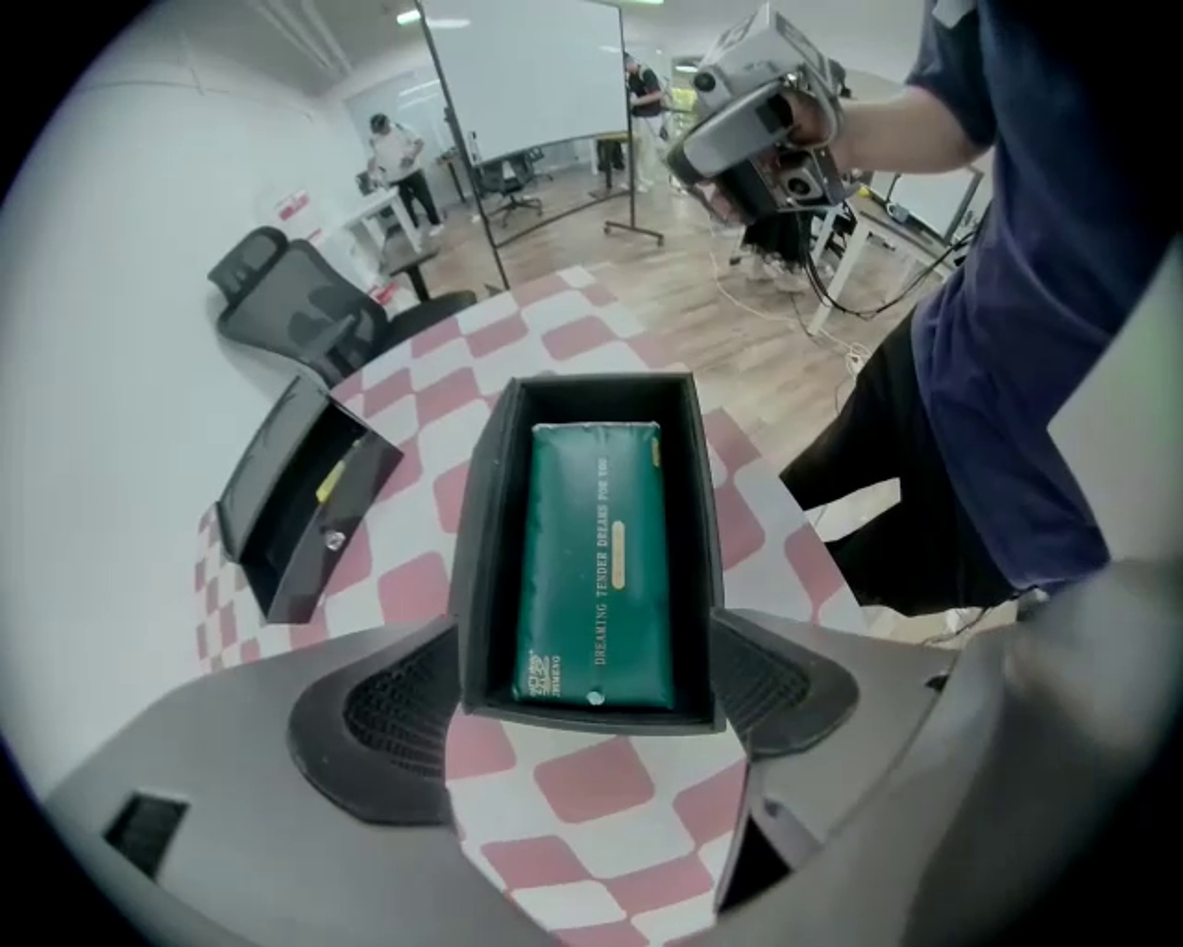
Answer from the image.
> How wide must the gripper open to fit around the green packet near (x=594, y=620)?
roughly 2.9 inches
